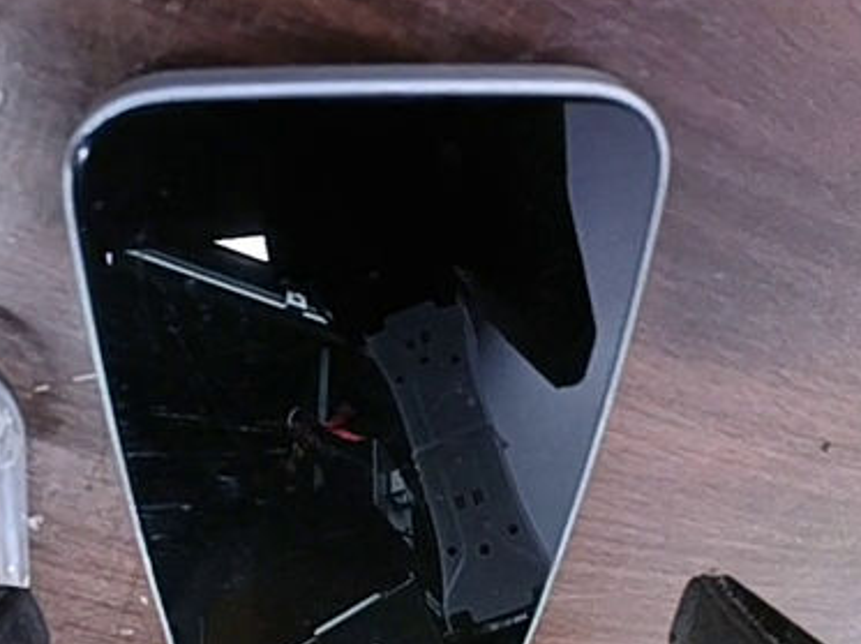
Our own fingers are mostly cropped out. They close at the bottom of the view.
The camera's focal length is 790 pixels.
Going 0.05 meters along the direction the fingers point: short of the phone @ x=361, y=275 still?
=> nope
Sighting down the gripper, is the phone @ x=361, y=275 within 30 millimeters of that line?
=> nope
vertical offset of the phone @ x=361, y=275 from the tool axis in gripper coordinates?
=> up: 0.043 meters
